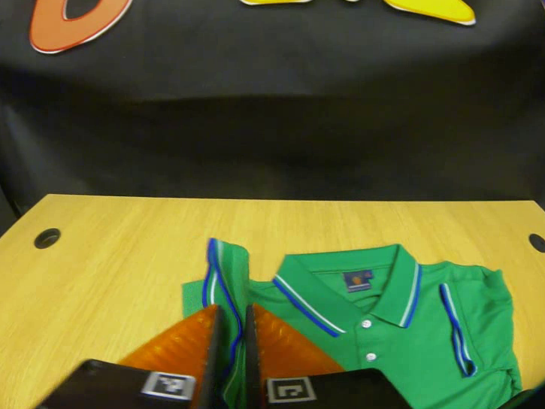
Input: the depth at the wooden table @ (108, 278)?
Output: Its depth is about 24.8cm.
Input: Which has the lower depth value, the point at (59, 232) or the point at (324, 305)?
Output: The point at (324, 305) is the nearer one.
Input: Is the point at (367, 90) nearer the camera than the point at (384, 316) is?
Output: Nope
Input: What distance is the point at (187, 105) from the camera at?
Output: About 29.8cm from the camera.
